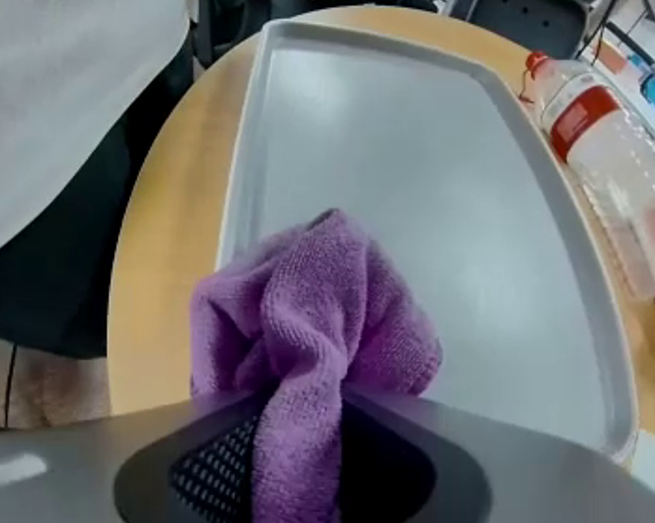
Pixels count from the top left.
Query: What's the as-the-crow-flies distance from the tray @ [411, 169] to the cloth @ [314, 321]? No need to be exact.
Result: approximately 13cm
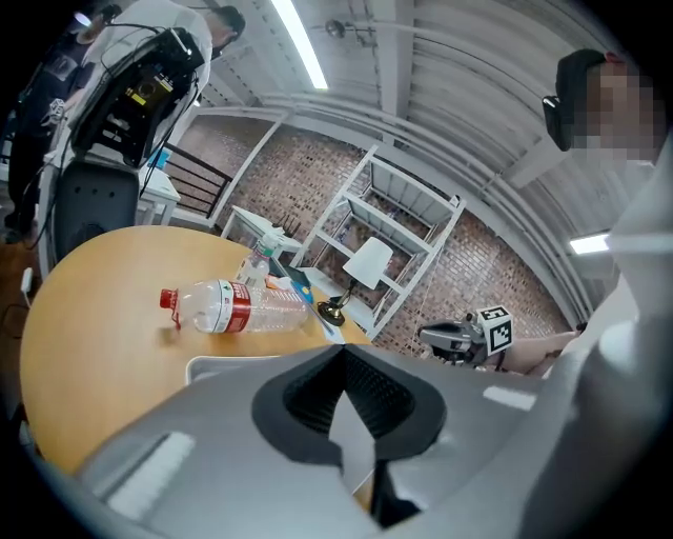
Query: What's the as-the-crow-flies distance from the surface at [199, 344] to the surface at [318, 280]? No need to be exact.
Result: approximately 129cm
